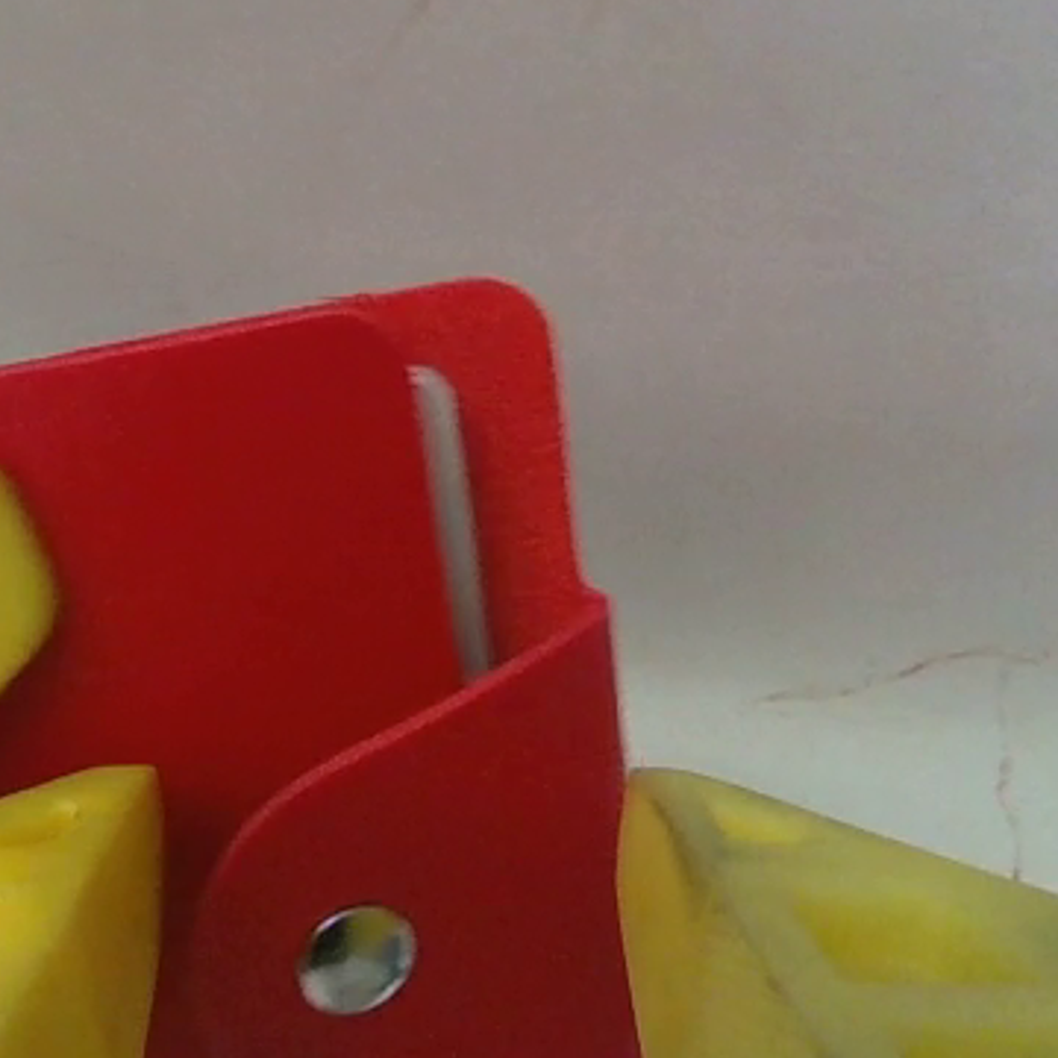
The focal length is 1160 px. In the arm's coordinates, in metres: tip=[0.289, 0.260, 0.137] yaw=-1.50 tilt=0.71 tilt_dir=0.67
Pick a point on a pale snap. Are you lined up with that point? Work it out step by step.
Pale snap: at (360, 959)
Spot straight below the gripper: (393, 824)
Error right in the picture ≈ -0.002 m
Error up in the picture ≈ -0.011 m
Picture right, in the arm's axes = (cos(yaw), sin(yaw)) = (cos(-1.50), sin(-1.50)) = (0.071, -0.997)
Picture up, in the arm's axes = (-sin(yaw), cos(yaw)) = (0.997, 0.071)
Move = error right × picture right + error up × picture up = -0.002 × (0.071, -0.997) + (-0.011) × (0.997, 0.071) = (-0.011, 0.001) m
Target = tip + move = (0.289, 0.260) + (-0.011, 0.001) = (0.278, 0.261) m
Distance to move = √((-0.011)² + 0.001²) = 0.011 m
Lined up (within 0.02 m)? 0.011 < 0.02, so yes
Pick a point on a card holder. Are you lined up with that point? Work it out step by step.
Card holder: at (265, 559)
Spot straight below the gripper: (393, 824)
Error right in the picture ≈ -0.006 m
Error up in the picture ≈ 0.022 m
Picture right, in the arm's axes = (cos(yaw), sin(yaw)) = (cos(-1.50), sin(-1.50)) = (0.071, -0.997)
Picture up, in the arm's axes = (-sin(yaw), cos(yaw)) = (0.997, 0.071)
Move = error right × picture right + error up × picture up = -0.006 × (0.071, -0.997) + 0.022 × (0.997, 0.071) = (0.022, 0.008) m
Target = tip + move = (0.289, 0.260) + (0.022, 0.008) = (0.311, 0.268) m
Distance to move = √(0.022² + 0.008²) = 0.023 m
Lined up (within 0.02 m)? 0.023 ≥ 0.02, so no
